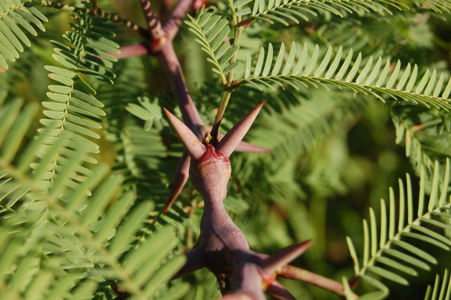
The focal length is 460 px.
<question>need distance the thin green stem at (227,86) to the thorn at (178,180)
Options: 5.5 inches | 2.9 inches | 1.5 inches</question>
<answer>1.5 inches</answer>
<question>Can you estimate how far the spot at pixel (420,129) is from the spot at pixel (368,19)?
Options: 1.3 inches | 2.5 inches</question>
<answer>2.5 inches</answer>
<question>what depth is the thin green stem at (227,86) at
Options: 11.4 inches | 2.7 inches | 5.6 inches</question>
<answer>5.6 inches</answer>
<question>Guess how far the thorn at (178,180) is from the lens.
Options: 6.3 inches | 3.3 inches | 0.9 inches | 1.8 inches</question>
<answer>6.3 inches</answer>
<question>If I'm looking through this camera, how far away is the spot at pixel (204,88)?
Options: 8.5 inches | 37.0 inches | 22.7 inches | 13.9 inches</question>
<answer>8.5 inches</answer>
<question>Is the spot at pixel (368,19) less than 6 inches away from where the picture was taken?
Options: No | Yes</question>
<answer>No</answer>
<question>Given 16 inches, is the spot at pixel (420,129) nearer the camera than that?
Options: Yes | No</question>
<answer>Yes</answer>
